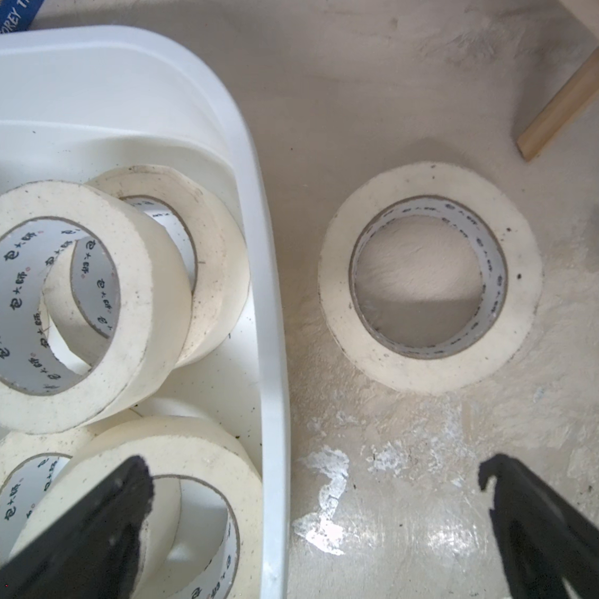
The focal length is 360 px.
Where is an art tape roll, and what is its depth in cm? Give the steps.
Position in the image: (430, 189)
Edges: (324, 312), (535, 242)
Span in pixels = √((535 - 324)² + (312 - 242)²) = 222 px
Actual span ≈ 11.4 cm
Depth = focal length × actual span / span in pixels = 360 × 11.4 / 222 = 18.5 cm
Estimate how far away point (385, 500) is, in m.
0.219
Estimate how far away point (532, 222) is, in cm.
21.7
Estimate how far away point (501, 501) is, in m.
0.094
